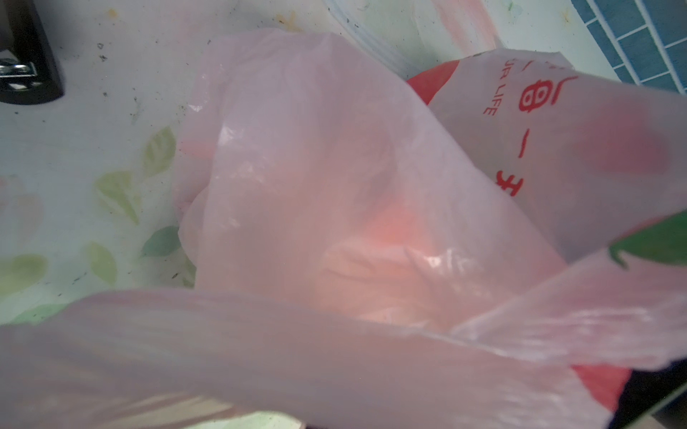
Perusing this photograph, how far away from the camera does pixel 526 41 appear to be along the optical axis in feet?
1.084

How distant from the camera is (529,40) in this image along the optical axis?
33.3 cm

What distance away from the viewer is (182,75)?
0.158m

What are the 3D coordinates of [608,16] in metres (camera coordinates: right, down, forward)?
(0.482, -0.355, 0.428)

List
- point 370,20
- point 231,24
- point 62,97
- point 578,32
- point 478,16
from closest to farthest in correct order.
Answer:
point 62,97, point 231,24, point 370,20, point 478,16, point 578,32

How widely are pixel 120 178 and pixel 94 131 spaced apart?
0.090ft

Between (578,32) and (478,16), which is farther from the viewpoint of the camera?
(578,32)

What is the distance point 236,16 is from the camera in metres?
0.172

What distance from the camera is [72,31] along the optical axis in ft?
0.445

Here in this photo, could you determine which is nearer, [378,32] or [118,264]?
[118,264]

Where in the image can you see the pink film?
(316, 167)

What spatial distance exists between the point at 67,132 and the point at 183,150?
5.6 cm

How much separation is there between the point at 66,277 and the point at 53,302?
0.047 feet

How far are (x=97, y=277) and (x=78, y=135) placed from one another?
0.254ft

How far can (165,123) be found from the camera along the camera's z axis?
0.508 feet

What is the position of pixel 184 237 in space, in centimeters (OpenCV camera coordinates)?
(-9.8, 0.4, 15.7)

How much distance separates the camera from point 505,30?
12.14 inches

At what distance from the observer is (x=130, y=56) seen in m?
0.147
